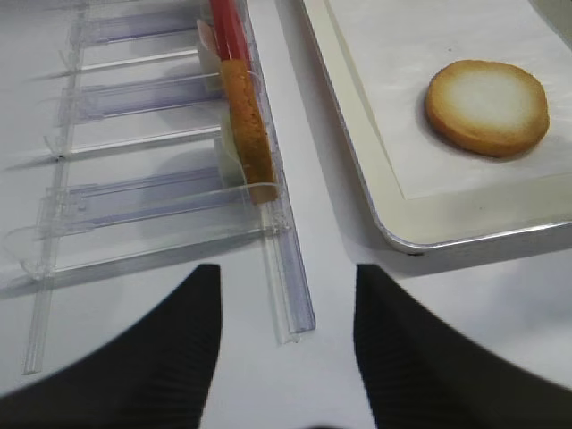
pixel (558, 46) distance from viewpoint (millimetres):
445
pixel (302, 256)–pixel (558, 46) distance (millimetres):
348
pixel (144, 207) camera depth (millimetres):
354
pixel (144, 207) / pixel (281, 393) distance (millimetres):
178
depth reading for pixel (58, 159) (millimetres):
382
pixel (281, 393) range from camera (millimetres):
278
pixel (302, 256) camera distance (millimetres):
328
